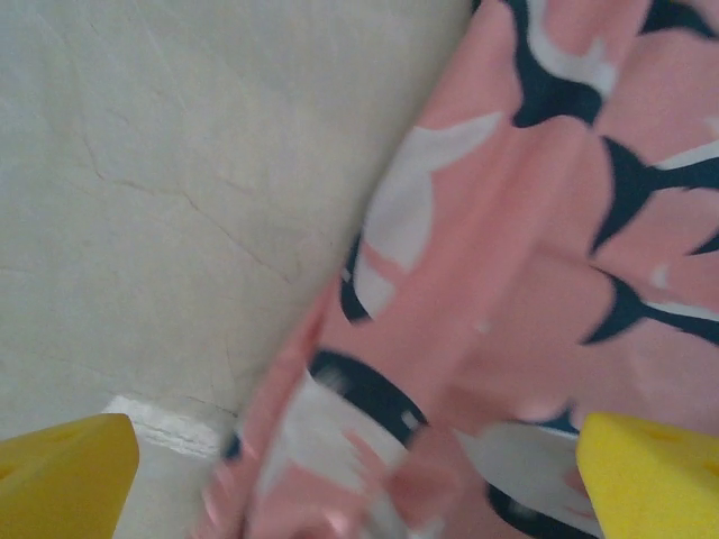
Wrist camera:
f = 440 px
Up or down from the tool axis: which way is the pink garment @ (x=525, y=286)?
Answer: Down
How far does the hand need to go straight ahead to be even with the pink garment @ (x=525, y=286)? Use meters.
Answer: About 0.119 meters
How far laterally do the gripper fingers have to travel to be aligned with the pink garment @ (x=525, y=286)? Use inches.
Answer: Right by 3.2 inches
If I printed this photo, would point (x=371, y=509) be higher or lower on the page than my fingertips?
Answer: Lower
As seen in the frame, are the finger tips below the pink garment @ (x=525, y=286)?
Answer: Yes
